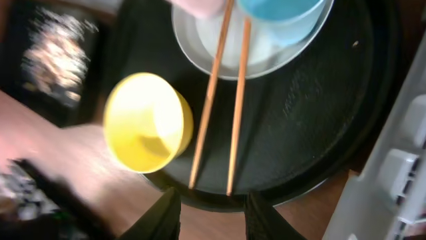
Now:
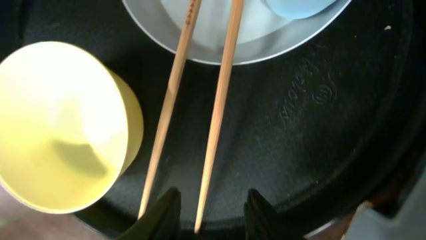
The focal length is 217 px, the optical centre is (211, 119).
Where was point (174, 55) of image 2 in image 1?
[210, 75]
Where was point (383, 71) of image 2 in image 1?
[356, 74]
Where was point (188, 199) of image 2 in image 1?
[222, 173]
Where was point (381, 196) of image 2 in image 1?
[360, 164]
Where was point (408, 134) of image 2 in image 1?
[373, 117]
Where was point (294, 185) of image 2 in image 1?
[297, 160]
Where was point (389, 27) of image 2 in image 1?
[357, 42]
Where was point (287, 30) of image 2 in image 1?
[284, 52]
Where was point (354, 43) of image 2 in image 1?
[332, 56]
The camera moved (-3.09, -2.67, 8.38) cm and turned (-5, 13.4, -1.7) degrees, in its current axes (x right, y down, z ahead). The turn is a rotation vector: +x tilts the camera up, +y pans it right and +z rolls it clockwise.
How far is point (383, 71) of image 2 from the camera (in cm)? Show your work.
In image 1: (356, 74)
Lens distortion: small
Corrected for the turn = (356, 74) rotated by (5, -13.4, 1.7) degrees = (295, 63)
Disparity in x = 295 − 383 = -88 px
Pixels from centre = 295 − 211 = 84 px
Depth = (focal length × move right − pixels from centre × move ahead) ÷ disparity = (217 × (-3.09) − 84 × 8.38) ÷ (-88) = (-670.53 − 703.92) ÷ (-88) = -1374.45 ÷ (-88) = 15.6 cm
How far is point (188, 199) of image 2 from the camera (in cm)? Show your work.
In image 1: (222, 173)
Lens distortion: small
Corrected for the turn = (222, 173) rotated by (5, -13.4, 1.7) degrees = (170, 153)
Disparity in y = 153 − 199 = -46 px
Pixels from centre = 153 − 119 = 34 px
Depth = (focal length × move down − pixels from centre × move ahead) ÷ disparity = (217 × (-2.67) − 34 × 8.38) ÷ (-46) = (-579.39 − 284.92) ÷ (-46) = -864.31 ÷ (-46) = 18.8 cm
